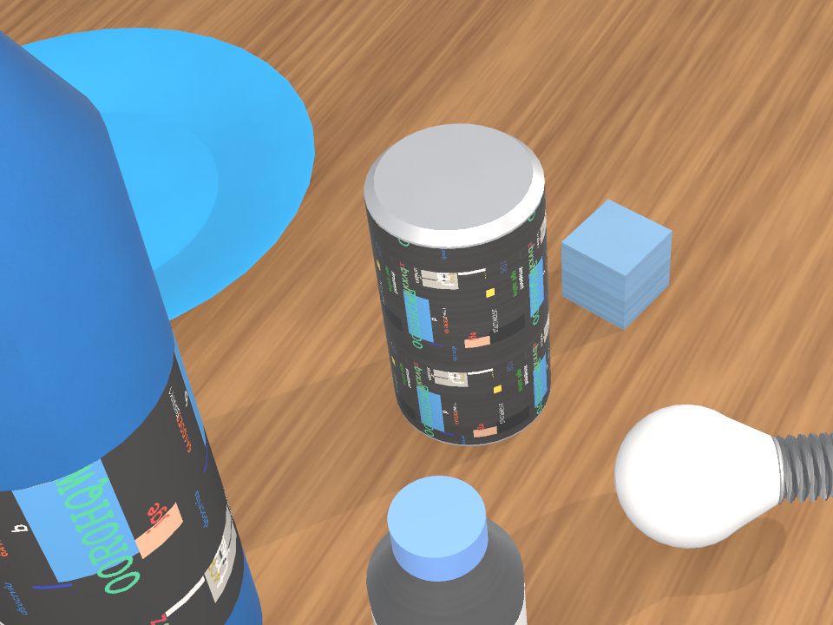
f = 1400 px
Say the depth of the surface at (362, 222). about 67.3cm
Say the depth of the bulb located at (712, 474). about 49.7cm
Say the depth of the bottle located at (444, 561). about 41.6cm
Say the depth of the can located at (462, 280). about 49.9cm
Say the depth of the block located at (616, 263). about 59.1cm
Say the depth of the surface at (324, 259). about 65.8cm
